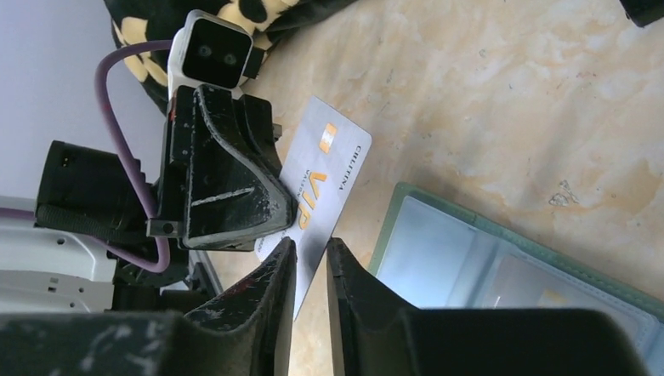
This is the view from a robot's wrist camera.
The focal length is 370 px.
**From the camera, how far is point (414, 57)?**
26.1 centimeters

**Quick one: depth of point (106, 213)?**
25.6 centimeters

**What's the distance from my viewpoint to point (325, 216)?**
14.3 centimeters

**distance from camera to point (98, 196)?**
25.1 centimeters

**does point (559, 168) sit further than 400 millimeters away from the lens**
no

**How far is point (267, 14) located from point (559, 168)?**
30.3 centimeters

